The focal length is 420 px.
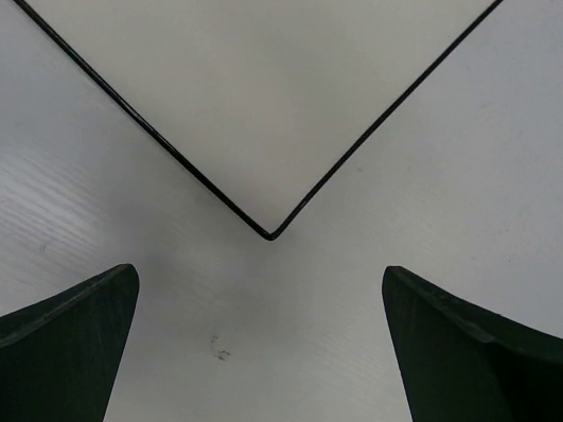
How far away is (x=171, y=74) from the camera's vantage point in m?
0.19

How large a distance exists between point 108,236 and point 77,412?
10.9 cm

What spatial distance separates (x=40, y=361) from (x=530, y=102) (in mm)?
282

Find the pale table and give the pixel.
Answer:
(492, 177)

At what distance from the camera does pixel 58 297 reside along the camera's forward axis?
0.11 m

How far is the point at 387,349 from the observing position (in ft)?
0.86

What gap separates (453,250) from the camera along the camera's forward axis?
0.855 feet

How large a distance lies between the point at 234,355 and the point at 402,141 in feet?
0.50

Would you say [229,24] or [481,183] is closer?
[229,24]

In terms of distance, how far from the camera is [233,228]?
216mm

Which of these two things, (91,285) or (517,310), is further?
(517,310)

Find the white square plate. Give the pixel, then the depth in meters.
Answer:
[260, 83], 0.205 meters

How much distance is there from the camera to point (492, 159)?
0.26 m

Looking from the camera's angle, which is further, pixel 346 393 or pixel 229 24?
pixel 346 393

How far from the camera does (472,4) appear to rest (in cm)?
23.1

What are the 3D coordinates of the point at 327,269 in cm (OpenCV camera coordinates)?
(2.6, 3.4, 23.7)

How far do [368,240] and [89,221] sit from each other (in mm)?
150

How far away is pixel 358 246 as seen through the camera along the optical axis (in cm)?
24.0

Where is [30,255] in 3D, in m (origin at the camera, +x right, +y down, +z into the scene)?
(-0.118, 0.021, 0.190)
